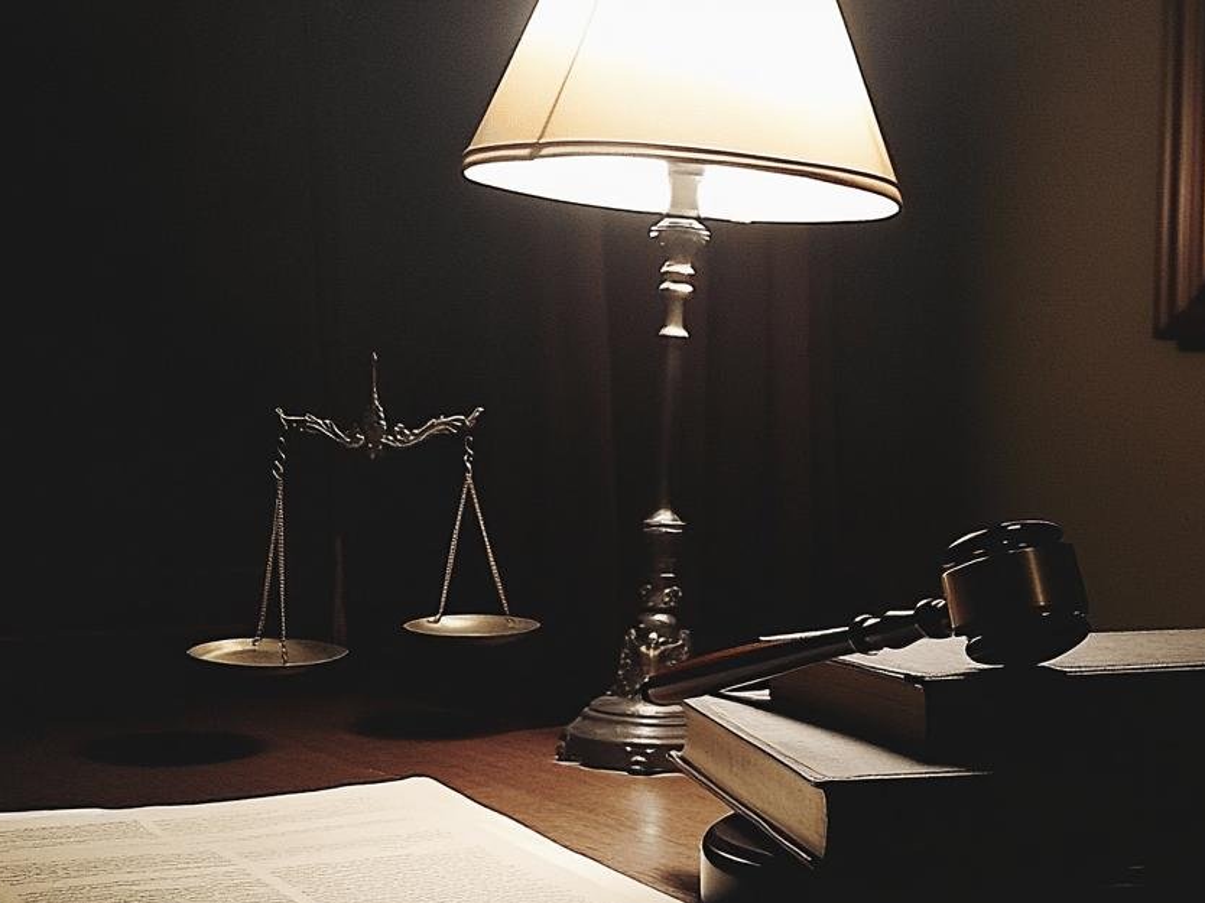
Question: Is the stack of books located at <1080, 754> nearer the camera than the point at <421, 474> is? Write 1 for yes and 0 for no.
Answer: 1

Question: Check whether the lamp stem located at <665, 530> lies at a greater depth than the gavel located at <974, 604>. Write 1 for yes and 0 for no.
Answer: 1

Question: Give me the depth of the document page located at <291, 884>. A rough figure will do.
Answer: It's roughly 91 centimeters from the lens.

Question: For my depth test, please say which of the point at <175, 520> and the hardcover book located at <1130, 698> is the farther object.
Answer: The more distant is the point at <175, 520>.

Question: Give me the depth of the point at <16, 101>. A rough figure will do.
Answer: Its depth is about 152 centimeters.

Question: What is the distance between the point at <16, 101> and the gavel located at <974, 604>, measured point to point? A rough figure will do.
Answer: Approximately 94 centimeters.

